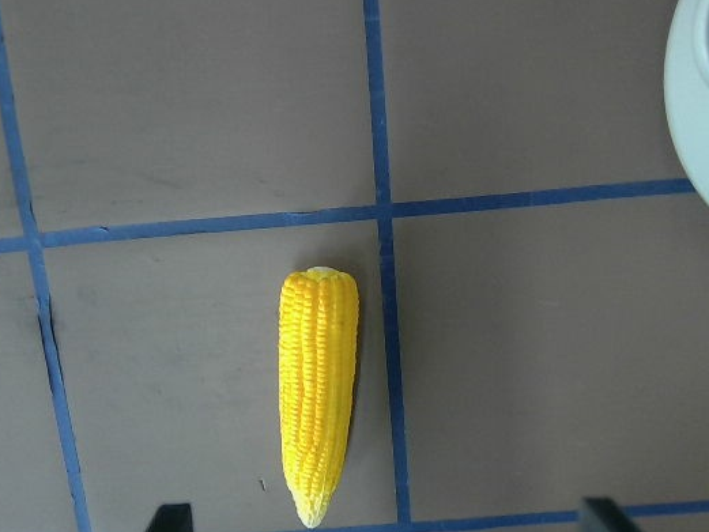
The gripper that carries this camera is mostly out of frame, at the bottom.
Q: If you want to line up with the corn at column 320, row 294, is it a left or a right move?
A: For the corn at column 320, row 294, it's left.
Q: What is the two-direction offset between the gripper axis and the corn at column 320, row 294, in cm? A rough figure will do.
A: Go 2 centimetres to the left and 3 centimetres up.
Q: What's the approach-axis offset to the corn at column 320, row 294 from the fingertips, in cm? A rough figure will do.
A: The corn at column 320, row 294: 23 centimetres.
